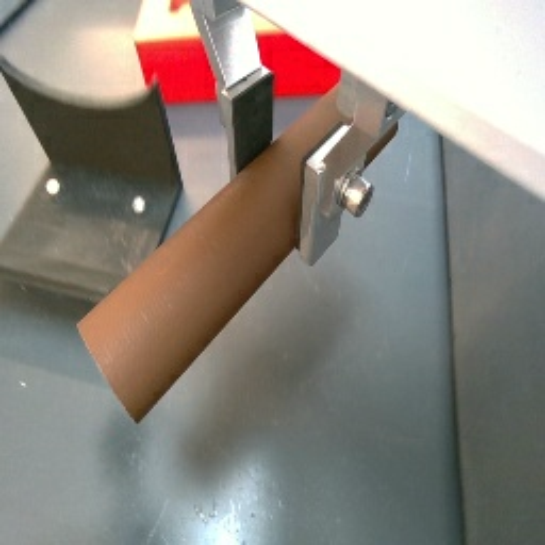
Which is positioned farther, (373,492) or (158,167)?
(158,167)

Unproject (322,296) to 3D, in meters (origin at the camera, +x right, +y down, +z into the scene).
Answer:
(0.039, 0.013, 0.229)

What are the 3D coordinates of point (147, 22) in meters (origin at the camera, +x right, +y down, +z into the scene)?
(-0.106, -0.168, 0.294)

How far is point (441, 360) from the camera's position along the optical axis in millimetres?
208

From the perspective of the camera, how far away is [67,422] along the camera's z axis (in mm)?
197

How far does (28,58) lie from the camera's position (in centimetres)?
36.4

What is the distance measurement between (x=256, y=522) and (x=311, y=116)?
0.155 meters

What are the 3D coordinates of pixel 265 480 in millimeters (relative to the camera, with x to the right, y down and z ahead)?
(-1, 86, 182)

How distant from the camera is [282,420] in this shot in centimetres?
19.5

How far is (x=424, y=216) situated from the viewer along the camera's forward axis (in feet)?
0.844

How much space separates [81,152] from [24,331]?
0.370 ft

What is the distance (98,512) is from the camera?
0.177m

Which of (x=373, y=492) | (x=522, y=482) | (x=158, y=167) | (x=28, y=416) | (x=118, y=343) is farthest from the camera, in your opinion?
(x=158, y=167)

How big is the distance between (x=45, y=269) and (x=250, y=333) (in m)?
0.135

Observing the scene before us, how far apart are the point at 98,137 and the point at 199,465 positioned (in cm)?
19.3

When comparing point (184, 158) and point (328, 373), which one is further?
point (184, 158)

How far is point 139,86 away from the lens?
33.8cm

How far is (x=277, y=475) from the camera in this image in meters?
0.183

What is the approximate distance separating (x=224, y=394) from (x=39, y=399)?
115 mm

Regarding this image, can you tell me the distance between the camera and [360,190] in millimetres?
108

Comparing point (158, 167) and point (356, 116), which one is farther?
point (158, 167)

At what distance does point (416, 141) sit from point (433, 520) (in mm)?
225

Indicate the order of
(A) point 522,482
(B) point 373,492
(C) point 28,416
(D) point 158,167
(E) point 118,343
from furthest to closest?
1. (D) point 158,167
2. (C) point 28,416
3. (B) point 373,492
4. (A) point 522,482
5. (E) point 118,343
